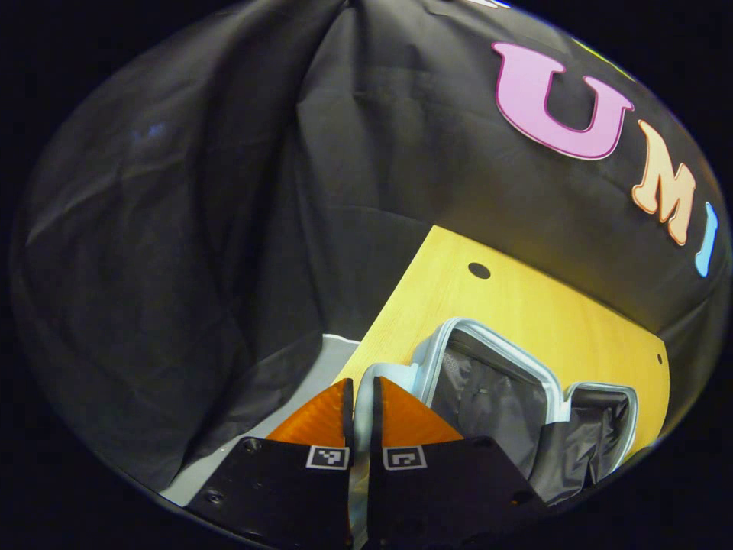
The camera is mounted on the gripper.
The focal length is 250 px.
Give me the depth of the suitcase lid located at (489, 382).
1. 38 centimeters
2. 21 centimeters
2
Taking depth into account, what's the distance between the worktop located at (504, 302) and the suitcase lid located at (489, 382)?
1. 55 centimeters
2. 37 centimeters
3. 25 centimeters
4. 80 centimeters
3
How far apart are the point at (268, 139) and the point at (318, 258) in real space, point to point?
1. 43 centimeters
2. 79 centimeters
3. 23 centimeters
1
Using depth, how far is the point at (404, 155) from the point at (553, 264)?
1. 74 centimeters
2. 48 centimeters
2
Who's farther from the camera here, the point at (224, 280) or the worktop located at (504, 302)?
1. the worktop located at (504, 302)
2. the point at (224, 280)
2
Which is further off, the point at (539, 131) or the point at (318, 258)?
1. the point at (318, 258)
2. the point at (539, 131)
1
